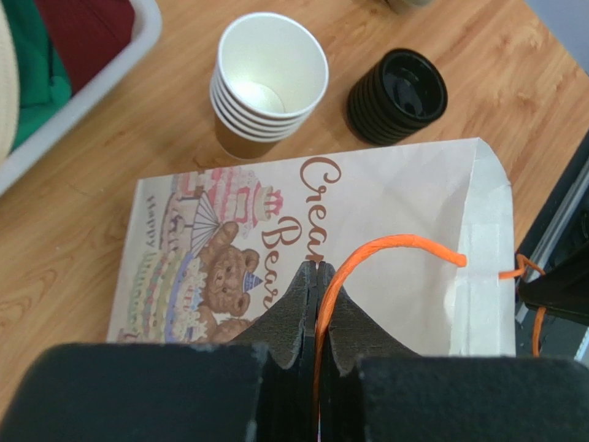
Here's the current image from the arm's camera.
Looking at the surface at x=67, y=274 and the surface at x=425, y=93, the camera sits closer to the surface at x=67, y=274.
Along the camera's viewing axis, the surface at x=325, y=112 is 0.486 meters out.
Between the surface at x=543, y=220 and the surface at x=24, y=316, the one closer to the camera is the surface at x=24, y=316.
From the lens, the surface at x=250, y=121 is about 0.326 meters away.
The distance of the surface at x=425, y=93 from the surface at x=325, y=112 is about 0.119 meters.
In camera coordinates, the surface at x=178, y=38 has a depth of 0.450 meters.
